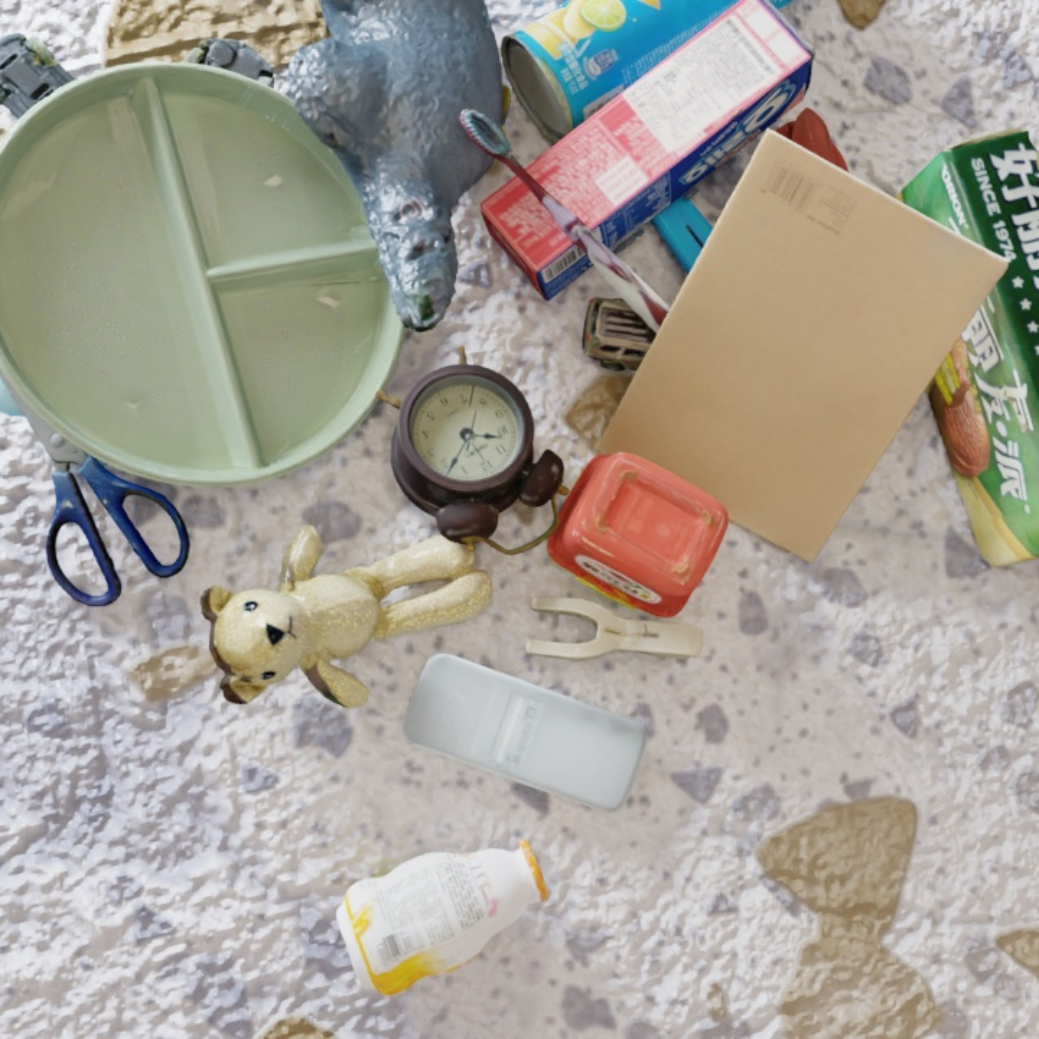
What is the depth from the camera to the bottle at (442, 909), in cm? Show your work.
Opposite edges: (346, 950), (540, 866)
Actual span across the view ≈ 11.4 cm
Apparent span = √((540 - 346)² + (950 - 866)²) = 211 px
Focal length ≈ 1320 px
Distance from the camera = focal length × actual span / apparent span = 1320 × 11.4 / 211 = 71.3 cm
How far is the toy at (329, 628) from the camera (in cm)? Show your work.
Opposite edges: (202, 595), (488, 604)
Actual span across the view ≈ 15.7 cm
Apparent span = √((488 - 202)² + (604 - 595)²) = 286 px
Distance from the camera = focal length × actual span / apparent span = 1320 × 15.7 / 286 = 72.5 cm
